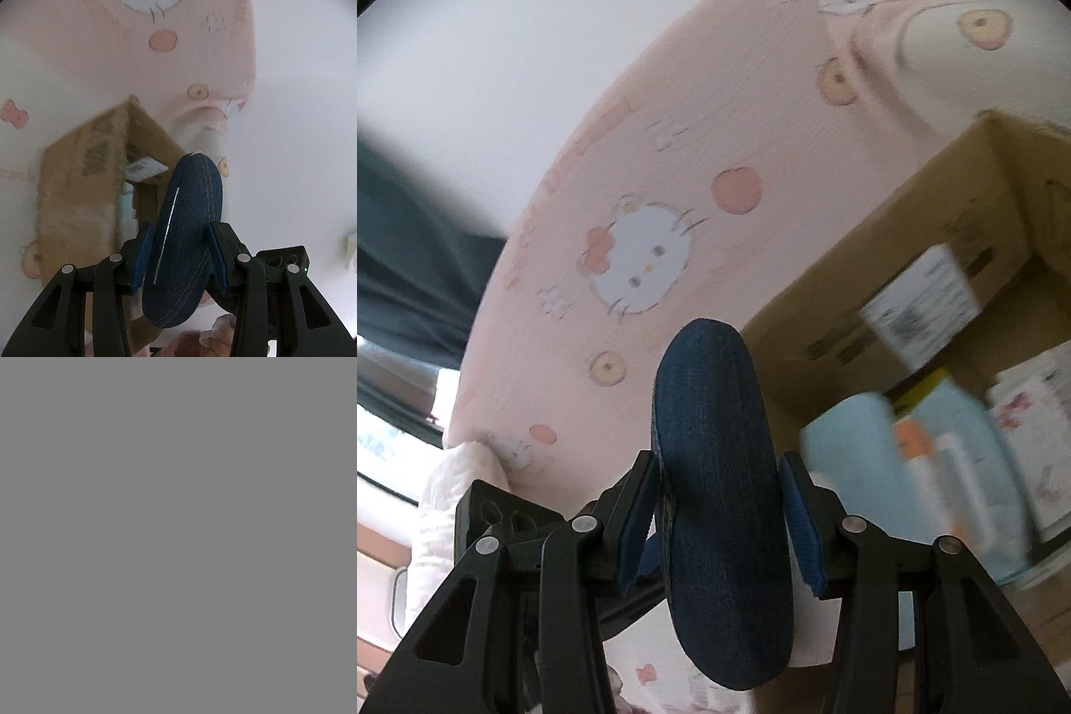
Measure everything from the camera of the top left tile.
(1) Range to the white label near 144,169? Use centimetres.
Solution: 31.5cm
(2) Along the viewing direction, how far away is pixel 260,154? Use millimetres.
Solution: 513mm
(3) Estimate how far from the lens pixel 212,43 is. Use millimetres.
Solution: 315mm
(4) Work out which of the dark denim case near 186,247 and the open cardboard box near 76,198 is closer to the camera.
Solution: the dark denim case
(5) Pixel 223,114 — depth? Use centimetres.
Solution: 50.5cm
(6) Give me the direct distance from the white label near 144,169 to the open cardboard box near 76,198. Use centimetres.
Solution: 17.7cm
